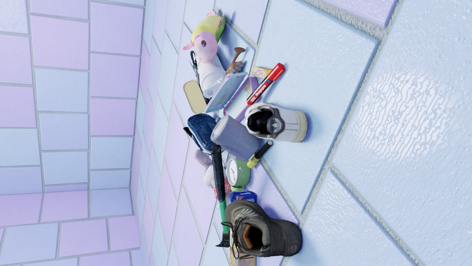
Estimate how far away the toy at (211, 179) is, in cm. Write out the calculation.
Edge pixels: (208, 153), (226, 203)
True size across the view ≈ 16.5 cm
Size in the image = √((226 − 208)² + (203 − 153)²) = 53 px
Focal length ≈ 340 px
Depth = focal length × true size ÷ size in the image = 340 × 16.5 ÷ 53 = 105.8 cm
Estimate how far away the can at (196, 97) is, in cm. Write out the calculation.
Edge pixels: (188, 81), (201, 112)
True size across the view ≈ 12.1 cm
Size in the image = √((201 − 188)² + (112 − 81)²) = 34 px
Depth = focal length × true size ÷ size in the image = 340 × 12.1 ÷ 34 = 121.0 cm
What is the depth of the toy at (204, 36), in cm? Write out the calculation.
Edge pixels: (224, 15), (198, 59)
True size across the view ≈ 16.5 cm
Size in the image = √((224 − 198)² + (59 − 15)²) = 51 px
Depth = focal length × true size ÷ size in the image = 340 × 16.5 ÷ 51 = 110.0 cm
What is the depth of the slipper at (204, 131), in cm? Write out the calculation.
Edge pixels: (205, 113), (205, 153)
True size across the view ≈ 13.1 cm
Size in the image = 153 − 113 = 40 px
Depth = focal length × true size ÷ size in the image = 340 × 13.1 ÷ 40 = 111.3 cm
